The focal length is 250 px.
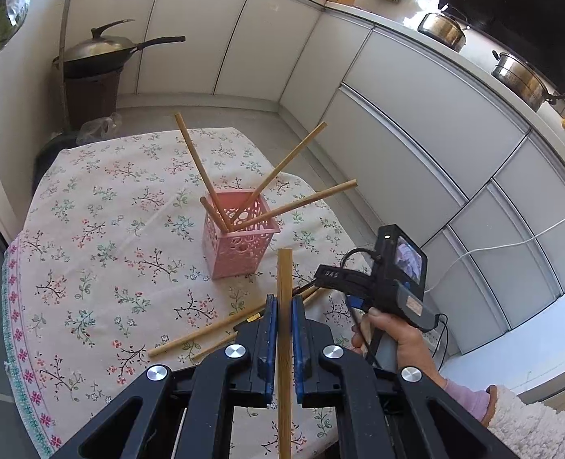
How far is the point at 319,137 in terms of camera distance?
3.730ft

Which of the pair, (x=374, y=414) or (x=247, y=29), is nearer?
(x=374, y=414)

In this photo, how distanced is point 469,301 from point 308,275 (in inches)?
24.86

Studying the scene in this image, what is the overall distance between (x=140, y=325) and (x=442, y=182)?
85.5 centimetres

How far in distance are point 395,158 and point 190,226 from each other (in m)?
0.754

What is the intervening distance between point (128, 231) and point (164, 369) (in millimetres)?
332

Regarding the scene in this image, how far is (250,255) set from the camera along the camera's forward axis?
32.4 cm

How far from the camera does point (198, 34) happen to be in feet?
2.700

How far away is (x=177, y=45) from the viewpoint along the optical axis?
0.821 m

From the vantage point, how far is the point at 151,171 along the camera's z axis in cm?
40.9

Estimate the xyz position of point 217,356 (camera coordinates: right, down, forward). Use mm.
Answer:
(-21, 40, 71)

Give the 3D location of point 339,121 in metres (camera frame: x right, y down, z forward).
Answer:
(0.248, -0.479, 1.018)

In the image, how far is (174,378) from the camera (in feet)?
0.203

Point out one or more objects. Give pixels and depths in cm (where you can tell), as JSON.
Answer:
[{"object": "floral tablecloth", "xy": [95, 228], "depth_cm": 30.6}, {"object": "pink perforated basket", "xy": [241, 236], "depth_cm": 27.7}, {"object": "lidded wok", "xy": [99, 53]}]

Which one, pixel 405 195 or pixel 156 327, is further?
pixel 405 195

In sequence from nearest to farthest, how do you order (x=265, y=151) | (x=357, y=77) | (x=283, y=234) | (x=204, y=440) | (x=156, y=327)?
(x=204, y=440), (x=156, y=327), (x=283, y=234), (x=357, y=77), (x=265, y=151)

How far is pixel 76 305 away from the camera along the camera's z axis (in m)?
0.229

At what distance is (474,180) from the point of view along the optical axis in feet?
1.927
